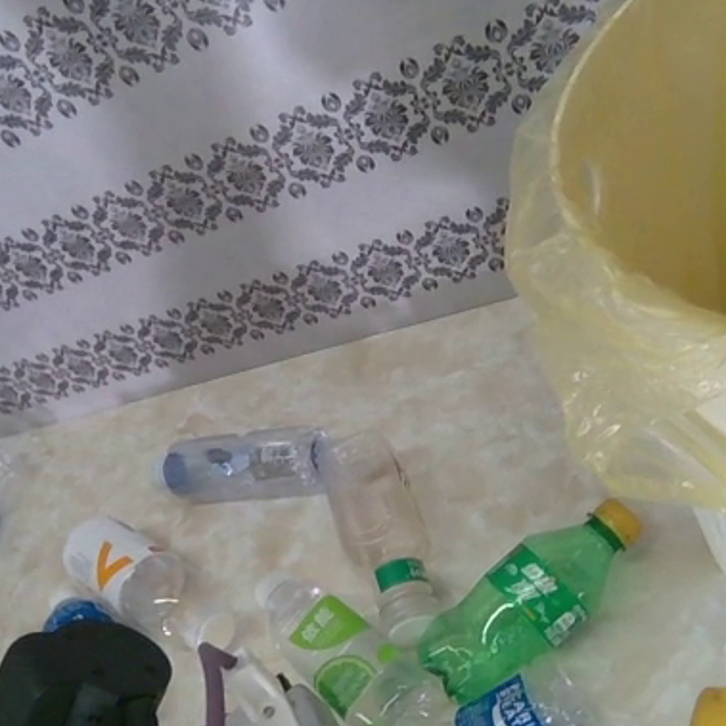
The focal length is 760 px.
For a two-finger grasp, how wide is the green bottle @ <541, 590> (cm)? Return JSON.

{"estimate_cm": 5.9}

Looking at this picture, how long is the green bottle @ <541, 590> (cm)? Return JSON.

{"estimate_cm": 15.6}

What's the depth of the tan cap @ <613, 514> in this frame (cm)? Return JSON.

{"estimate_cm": 46.7}

